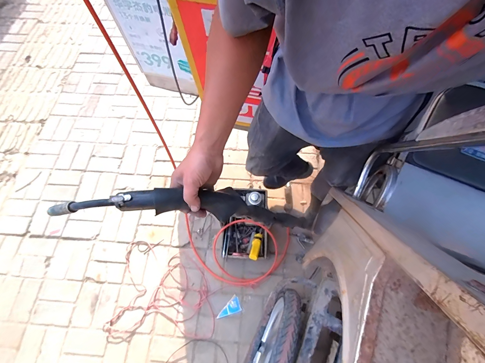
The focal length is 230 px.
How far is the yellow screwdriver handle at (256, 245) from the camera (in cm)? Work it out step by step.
Endpoints: (259, 233), (252, 260)
True size ≈ 13.6 cm
Apparent size = √((259 − 252)² + (260 − 233)²) = 28 px
Depth = focal length × true size ÷ apparent size = 230 × 13.6 ÷ 28 = 111.7 cm
